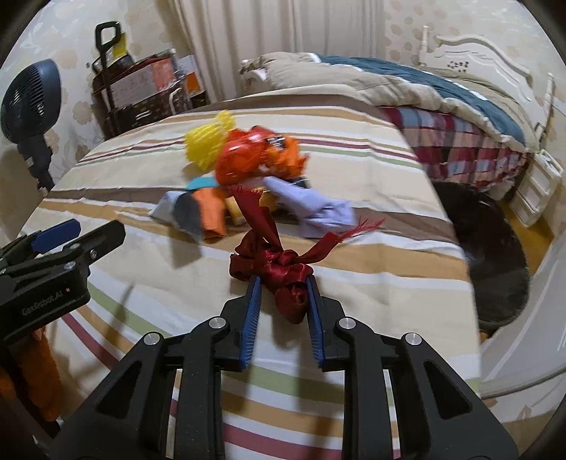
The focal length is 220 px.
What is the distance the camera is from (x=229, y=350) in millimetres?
66

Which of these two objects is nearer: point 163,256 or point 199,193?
point 163,256

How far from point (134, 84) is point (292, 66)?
0.821 m

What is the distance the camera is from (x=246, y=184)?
19.2 centimetres

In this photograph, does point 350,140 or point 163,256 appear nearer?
point 163,256

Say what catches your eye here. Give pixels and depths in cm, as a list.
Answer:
- ribbon bow (279, 269): 11.7 cm

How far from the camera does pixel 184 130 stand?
13.65 inches

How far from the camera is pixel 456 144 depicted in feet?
1.740

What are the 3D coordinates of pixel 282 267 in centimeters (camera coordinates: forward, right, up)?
(11.8, -0.1, -2.1)

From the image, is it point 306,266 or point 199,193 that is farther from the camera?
point 199,193

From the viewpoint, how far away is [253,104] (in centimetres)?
36.6

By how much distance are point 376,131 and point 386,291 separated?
257 mm

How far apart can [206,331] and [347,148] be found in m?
0.246

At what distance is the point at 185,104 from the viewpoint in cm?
119.4

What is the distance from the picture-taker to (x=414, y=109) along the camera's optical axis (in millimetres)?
440

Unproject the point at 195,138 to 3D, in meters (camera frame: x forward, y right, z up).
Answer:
(0.209, -0.095, 0.097)

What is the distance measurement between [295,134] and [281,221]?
16.7 cm

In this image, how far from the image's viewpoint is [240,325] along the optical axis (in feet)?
0.259
